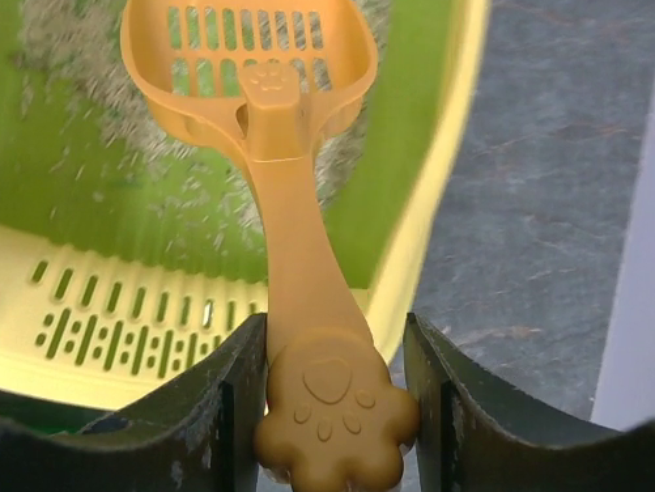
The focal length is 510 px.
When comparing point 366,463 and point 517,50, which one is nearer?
point 366,463

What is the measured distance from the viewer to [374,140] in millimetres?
390

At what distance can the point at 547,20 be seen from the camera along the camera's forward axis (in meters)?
0.457

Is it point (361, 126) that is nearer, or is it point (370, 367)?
point (370, 367)

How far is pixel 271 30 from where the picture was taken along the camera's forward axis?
0.247 metres

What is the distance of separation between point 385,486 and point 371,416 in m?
0.015

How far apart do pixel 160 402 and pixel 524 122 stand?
1.438 ft

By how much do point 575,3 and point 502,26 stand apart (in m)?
0.089

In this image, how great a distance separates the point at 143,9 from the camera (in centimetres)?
23.1

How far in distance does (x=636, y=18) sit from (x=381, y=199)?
34.7 centimetres

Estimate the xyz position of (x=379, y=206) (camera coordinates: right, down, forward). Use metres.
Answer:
(0.038, -0.028, 0.366)

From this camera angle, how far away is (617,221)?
48.9 cm

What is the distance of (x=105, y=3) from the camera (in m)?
0.332

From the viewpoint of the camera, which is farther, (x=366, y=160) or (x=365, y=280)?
(x=366, y=160)

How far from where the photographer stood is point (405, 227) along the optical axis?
0.284m

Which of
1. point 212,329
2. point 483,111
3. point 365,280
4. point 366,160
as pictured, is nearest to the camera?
point 212,329

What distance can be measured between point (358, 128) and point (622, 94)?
0.938ft

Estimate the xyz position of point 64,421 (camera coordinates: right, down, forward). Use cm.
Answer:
(-16.8, 11.3, 32.7)

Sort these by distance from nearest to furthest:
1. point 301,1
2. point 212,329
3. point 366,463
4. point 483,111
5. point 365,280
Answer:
1. point 366,463
2. point 301,1
3. point 212,329
4. point 365,280
5. point 483,111

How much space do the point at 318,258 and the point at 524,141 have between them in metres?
0.366

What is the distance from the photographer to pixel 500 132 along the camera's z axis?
1.451 feet

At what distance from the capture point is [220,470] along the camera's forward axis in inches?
3.46

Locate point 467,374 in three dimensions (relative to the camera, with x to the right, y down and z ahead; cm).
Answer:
(2.7, 2.5, 9.7)
